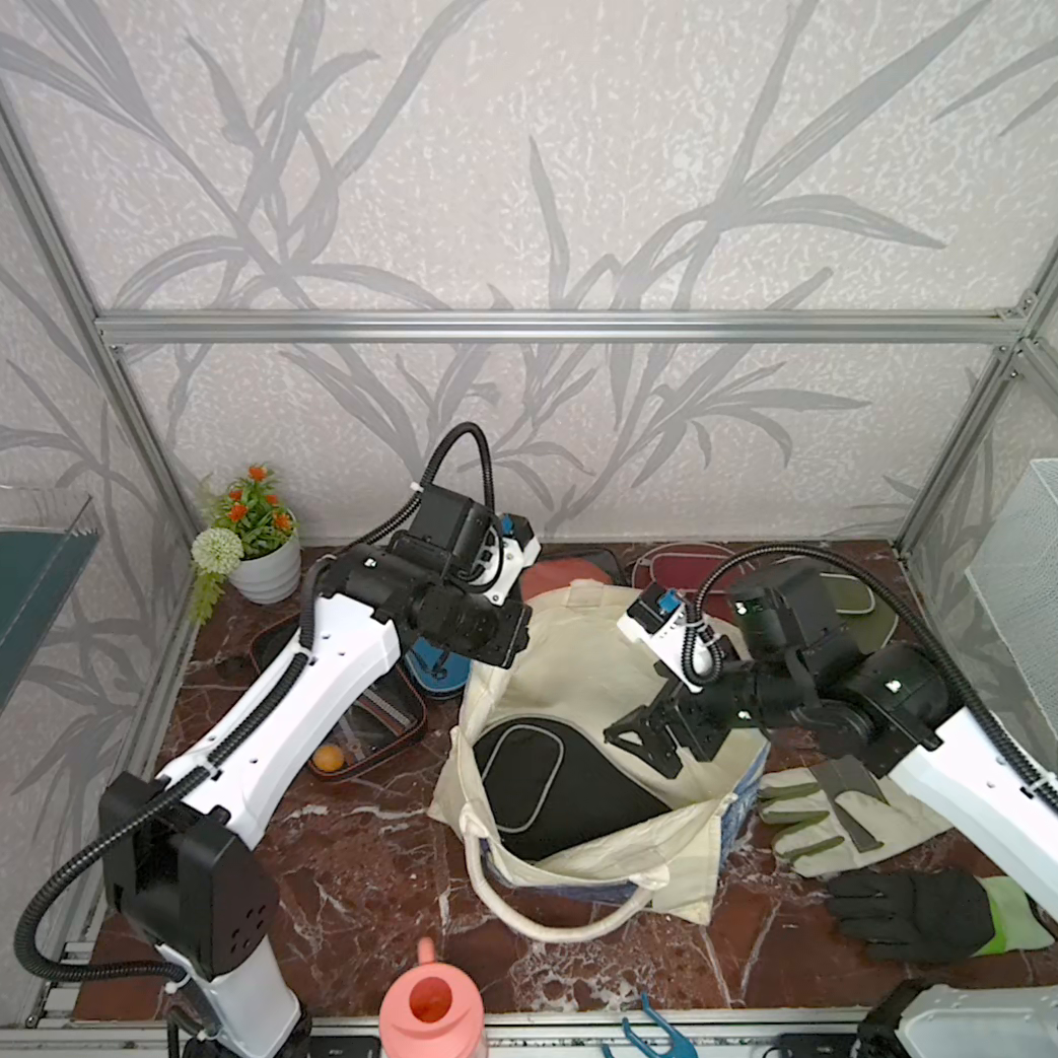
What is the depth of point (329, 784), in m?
0.959
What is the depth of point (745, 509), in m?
1.236
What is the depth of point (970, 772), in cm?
45.9
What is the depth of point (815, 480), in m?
1.191
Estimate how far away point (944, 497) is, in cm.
116.2
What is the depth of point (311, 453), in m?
1.138
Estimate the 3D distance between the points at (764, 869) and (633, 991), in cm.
21.5
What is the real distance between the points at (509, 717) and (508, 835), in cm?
17.6
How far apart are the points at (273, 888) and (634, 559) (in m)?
0.817
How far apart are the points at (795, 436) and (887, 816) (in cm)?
55.8
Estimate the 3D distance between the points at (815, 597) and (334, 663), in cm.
34.4
